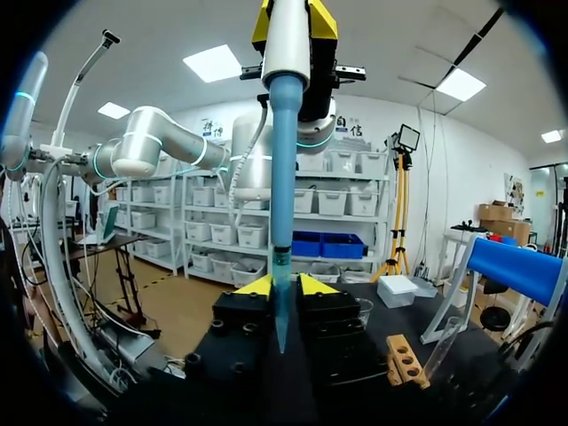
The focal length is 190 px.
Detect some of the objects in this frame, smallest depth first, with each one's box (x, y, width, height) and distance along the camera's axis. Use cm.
yellow tripod: [370, 152, 41, 130], 154.7 cm
white plastic bin: [348, 191, 30, 26], 169.4 cm
white plastic bin: [317, 190, 30, 26], 171.6 cm
blue plastic bin: [321, 233, 43, 26], 171.7 cm
white plastic bin: [294, 189, 20, 24], 177.8 cm
blue plastic bin: [292, 232, 29, 25], 178.5 cm
white plastic bin: [329, 150, 28, 24], 178.9 cm
white plastic bin: [297, 152, 28, 19], 181.5 cm
white metal shelf: [185, 239, 83, 17], 191.8 cm
white plastic bin: [238, 224, 30, 24], 196.7 cm
white plastic bin: [231, 257, 35, 31], 197.6 cm
white plastic bin: [210, 224, 27, 21], 200.9 cm
white plastic bin: [185, 221, 26, 20], 202.7 cm
white plastic bin: [193, 187, 21, 20], 206.6 cm
white plastic bin: [309, 262, 31, 21], 209.1 cm
white plastic bin: [131, 211, 25, 18], 224.5 cm
white plastic bin: [146, 240, 24, 18], 225.1 cm
white plastic bin: [131, 186, 23, 16], 226.1 cm

